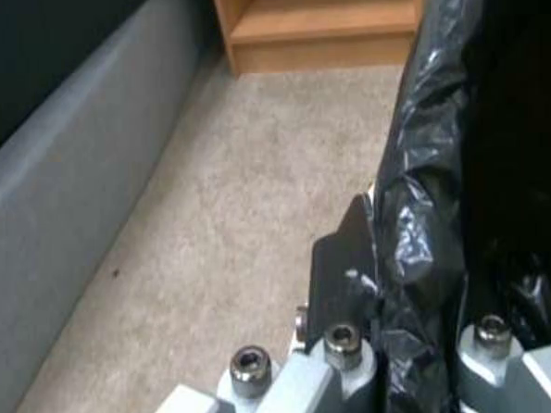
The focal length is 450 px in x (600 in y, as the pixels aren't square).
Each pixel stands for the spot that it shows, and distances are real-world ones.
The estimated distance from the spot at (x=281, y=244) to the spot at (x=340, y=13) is 17.6 inches.
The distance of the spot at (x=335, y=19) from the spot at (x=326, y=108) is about 6.3 inches.
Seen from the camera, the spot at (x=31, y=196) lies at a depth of 22.3 inches.
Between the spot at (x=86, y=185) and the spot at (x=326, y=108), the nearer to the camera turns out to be the spot at (x=86, y=185).
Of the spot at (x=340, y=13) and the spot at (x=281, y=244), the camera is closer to the spot at (x=281, y=244).
